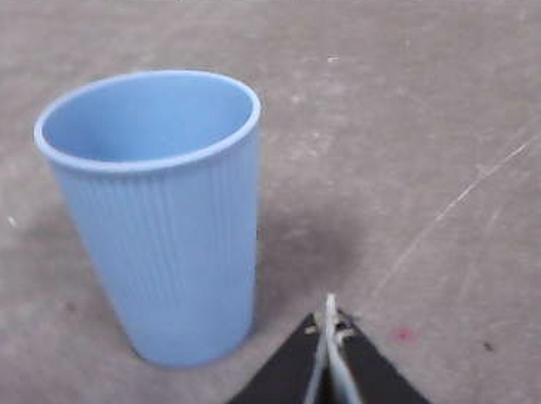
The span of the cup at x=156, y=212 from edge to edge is 70 mm.
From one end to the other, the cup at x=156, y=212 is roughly 123 mm.
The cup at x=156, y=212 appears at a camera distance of 231 mm.
